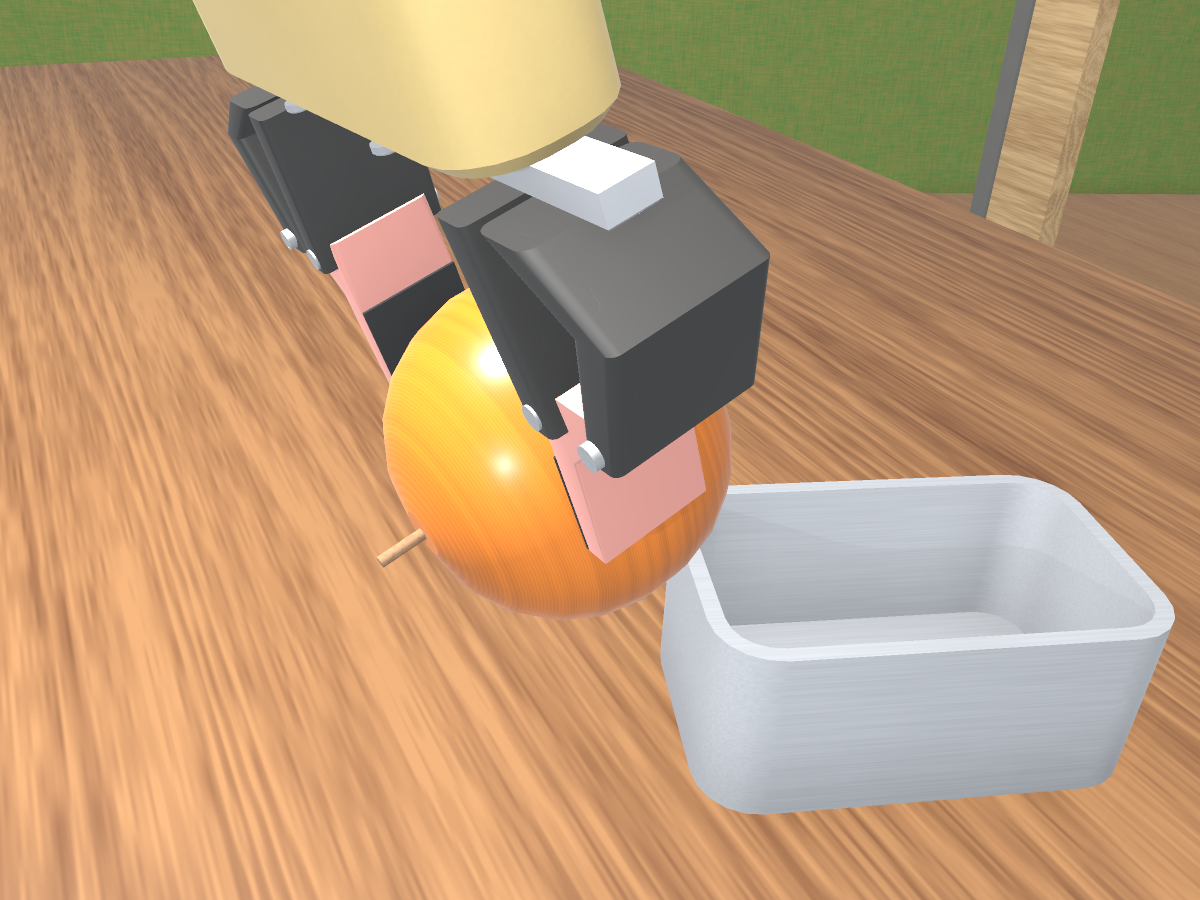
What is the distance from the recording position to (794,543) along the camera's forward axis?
1.294ft

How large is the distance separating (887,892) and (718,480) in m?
0.174

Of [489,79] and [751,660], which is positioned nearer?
[489,79]

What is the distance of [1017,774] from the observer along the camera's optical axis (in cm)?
34.4

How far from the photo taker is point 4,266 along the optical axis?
69.8cm

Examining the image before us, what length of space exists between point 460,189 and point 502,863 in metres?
0.658

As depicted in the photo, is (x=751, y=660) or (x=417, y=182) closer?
(x=417, y=182)

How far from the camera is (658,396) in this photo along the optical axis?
0.142 m

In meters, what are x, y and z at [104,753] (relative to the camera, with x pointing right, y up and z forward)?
(-0.161, -0.099, 0.348)

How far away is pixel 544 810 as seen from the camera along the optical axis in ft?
1.100

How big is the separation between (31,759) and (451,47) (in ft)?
1.025

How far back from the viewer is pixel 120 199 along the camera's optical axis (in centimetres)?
82.2

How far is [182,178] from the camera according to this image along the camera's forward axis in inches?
34.36

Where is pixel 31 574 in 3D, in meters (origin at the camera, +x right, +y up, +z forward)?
(-0.226, -0.050, 0.426)

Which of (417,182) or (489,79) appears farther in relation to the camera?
(417,182)

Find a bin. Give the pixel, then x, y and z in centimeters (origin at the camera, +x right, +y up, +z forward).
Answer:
(906,692), at (9.1, -7.2, 31.7)

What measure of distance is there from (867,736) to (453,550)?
176 mm

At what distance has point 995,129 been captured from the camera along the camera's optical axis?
8.991 ft
